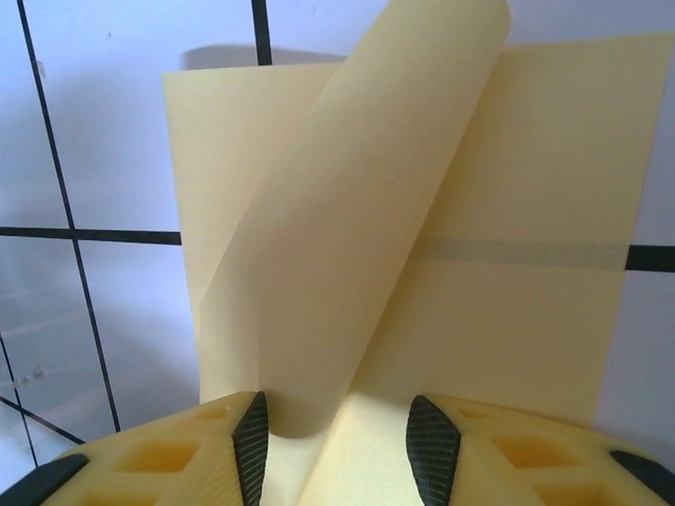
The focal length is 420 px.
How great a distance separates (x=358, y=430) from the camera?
0.101 m

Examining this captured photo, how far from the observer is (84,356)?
170 millimetres

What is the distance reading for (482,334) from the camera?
79 mm

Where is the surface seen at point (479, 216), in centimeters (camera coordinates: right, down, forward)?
(2.5, -0.7, 7.4)

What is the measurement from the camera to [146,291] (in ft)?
0.444

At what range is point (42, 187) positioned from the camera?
15.5 cm

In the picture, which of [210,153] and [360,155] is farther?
[210,153]

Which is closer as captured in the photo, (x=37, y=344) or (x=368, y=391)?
(x=368, y=391)

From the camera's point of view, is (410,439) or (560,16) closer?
(560,16)

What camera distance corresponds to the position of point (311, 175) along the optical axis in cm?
8.3

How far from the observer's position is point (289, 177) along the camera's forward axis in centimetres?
8.6

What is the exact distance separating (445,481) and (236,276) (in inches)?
2.44

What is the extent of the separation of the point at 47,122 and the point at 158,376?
9.6 cm

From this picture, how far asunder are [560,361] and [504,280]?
0.055 ft

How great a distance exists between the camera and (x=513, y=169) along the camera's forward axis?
69 millimetres

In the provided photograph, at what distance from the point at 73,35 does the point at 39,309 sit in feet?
0.393

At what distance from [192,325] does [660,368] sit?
113 millimetres

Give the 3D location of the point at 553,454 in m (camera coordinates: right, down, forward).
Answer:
(0.033, 0.031, 0.064)

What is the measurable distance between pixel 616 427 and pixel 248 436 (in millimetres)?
65

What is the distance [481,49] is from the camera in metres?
0.066

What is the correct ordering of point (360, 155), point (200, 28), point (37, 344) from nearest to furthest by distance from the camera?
point (360, 155)
point (200, 28)
point (37, 344)

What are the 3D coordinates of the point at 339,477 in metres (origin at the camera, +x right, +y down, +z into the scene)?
(0.001, 0.057, 0.107)

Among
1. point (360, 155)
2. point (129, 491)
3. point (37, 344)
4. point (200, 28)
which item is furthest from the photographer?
point (37, 344)
